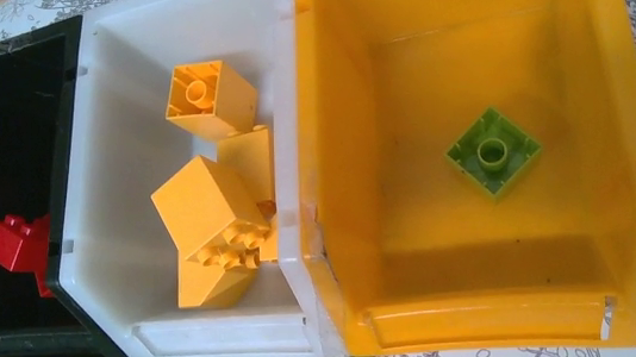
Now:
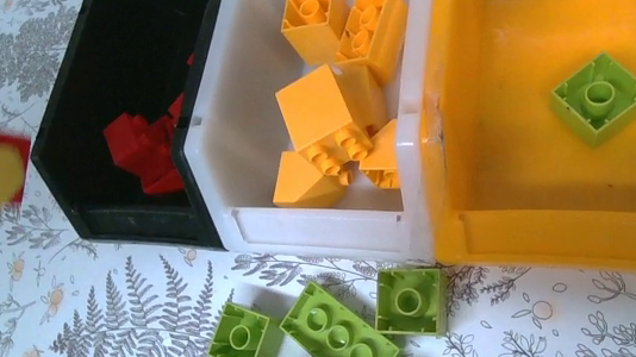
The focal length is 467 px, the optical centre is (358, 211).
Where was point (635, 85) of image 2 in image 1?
[525, 140]
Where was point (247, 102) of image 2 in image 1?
[128, 204]
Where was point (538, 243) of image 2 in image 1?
[449, 331]
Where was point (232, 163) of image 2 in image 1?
[123, 277]
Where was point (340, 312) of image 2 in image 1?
out of view
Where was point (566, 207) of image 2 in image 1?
[478, 269]
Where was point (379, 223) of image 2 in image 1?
[285, 326]
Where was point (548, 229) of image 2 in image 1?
[455, 318]
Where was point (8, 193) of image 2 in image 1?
out of view
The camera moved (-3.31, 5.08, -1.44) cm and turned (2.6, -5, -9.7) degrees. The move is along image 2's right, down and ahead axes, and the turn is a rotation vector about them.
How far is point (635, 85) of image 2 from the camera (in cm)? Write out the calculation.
Same point in image 1: (525, 140)
Lens distortion: small
With the camera's turn undone = (525, 140) rotated by (-2.6, 5, 9.7) degrees = (580, 193)
Parallax in y = 193 - 85 = 108 px
Pixels from centre = 193 - 211 = -18 px
Depth = (focal length × move down - pixels from centre × move ahead) / parallax = (467 × 5.08 - (-18) × (-1.44)) / 108 = (2372.36 - 25.92) / 108 = 2346.44 / 108 = 21.7 cm
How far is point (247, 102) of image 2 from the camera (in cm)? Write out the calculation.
Same point in image 1: (128, 204)
Lens distortion: small
With the camera's turn undone = (128, 204) rotated by (-2.6, 5, 9.7) degrees = (179, 191)
Parallax in y = 191 - 102 = 89 px
Pixels from centre = 191 - 211 = -20 px
Depth = (focal length × move down - pixels from centre × move ahead) / parallax = (467 × 5.08 - (-20) × (-1.44)) / 89 = (2372.36 - 28.8) / 89 = 2343.56 / 89 = 26.3 cm
